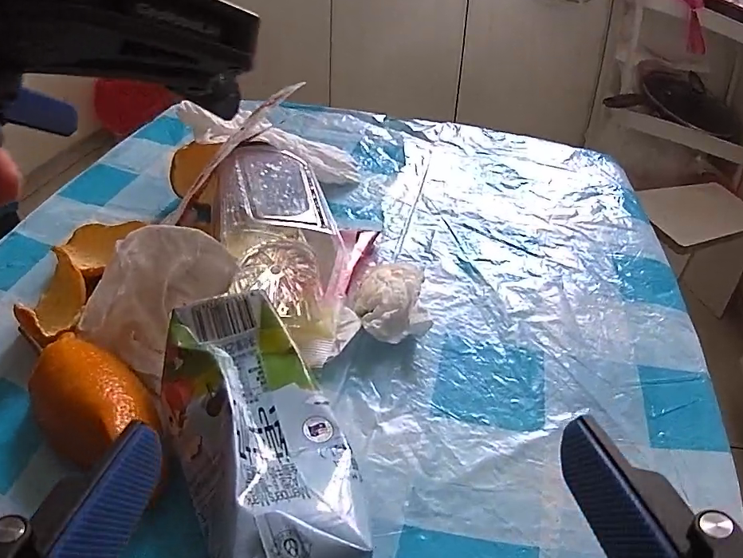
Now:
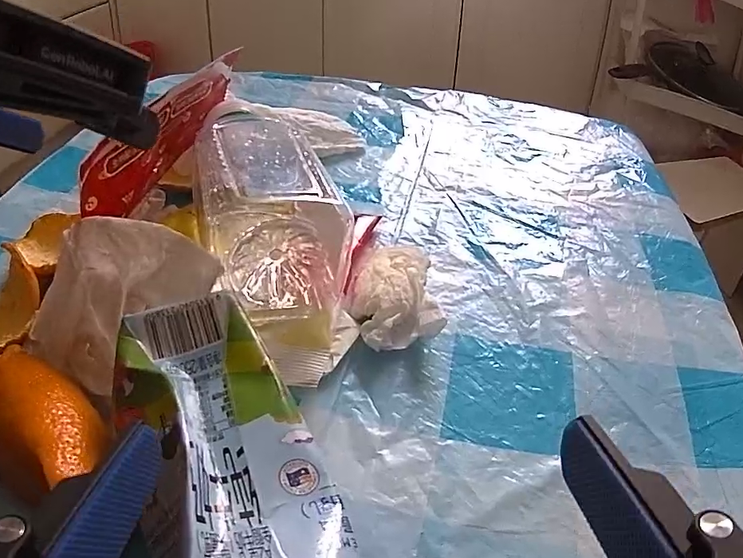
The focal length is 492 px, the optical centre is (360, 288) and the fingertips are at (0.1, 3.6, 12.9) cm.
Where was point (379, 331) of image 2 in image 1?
[379, 321]
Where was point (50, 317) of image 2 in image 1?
[99, 309]
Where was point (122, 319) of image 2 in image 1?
[170, 310]
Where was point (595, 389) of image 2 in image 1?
[562, 381]
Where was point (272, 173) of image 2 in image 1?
[281, 202]
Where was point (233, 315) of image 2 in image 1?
[263, 308]
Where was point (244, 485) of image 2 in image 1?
[275, 434]
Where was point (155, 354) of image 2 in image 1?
[200, 338]
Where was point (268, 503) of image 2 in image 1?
[294, 447]
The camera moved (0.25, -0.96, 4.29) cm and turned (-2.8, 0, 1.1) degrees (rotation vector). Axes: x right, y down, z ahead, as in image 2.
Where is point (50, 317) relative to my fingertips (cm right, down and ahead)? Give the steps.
Match in image 1: (99, 309)
Lens distortion: too large to triangulate
Depth by eye ≈ 18.4 cm
Right of the camera ≈ -13.5 cm
Down from the camera ≈ 1.3 cm
From the fingertips = (right, down, depth) - fingertips = (-13.5, 1.3, 18.4) - (0.1, 3.6, 12.9) = (-13.6, -2.3, 5.5) cm
Would closing now pinch that exact spot? no
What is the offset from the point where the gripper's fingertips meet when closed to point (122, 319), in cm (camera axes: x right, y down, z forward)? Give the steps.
Match in image 1: (170, 310)
Lens distortion: too large to triangulate
Depth by eye ≈ 15.4 cm
Right of the camera ≈ -8.1 cm
Down from the camera ≈ 1.1 cm
From the fingertips = (right, down, depth) - fingertips = (-8.1, 1.1, 15.4) - (0.1, 3.6, 12.9) = (-8.2, -2.5, 2.5) cm
Would closing now pinch that exact spot? no
